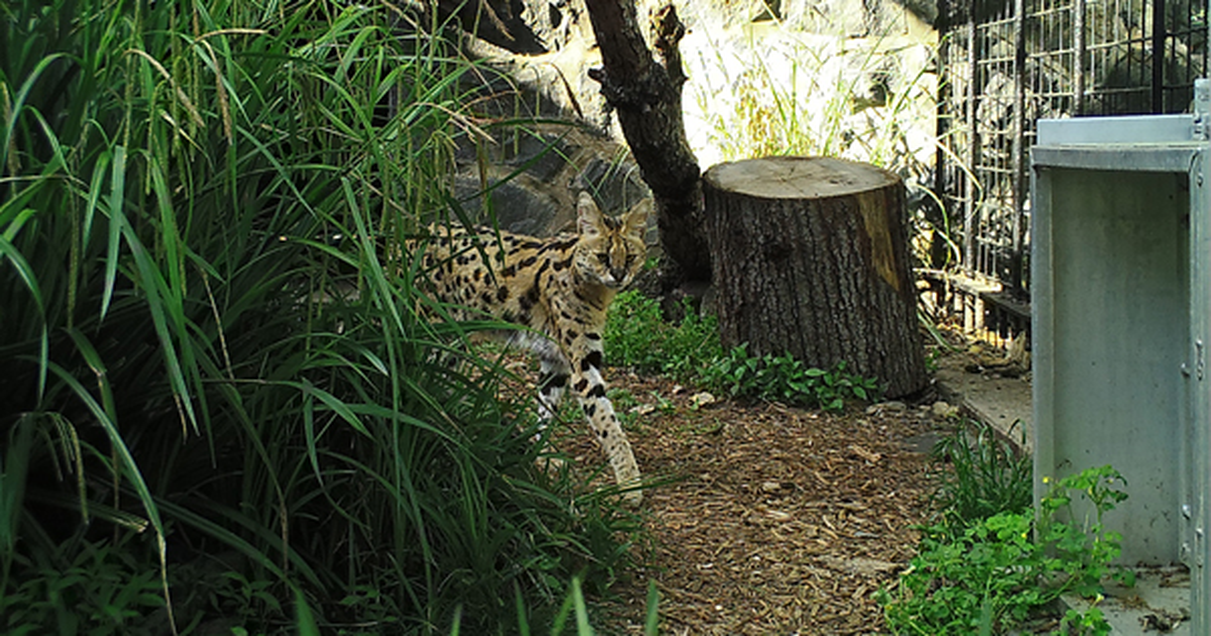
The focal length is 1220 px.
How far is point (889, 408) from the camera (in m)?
5.98
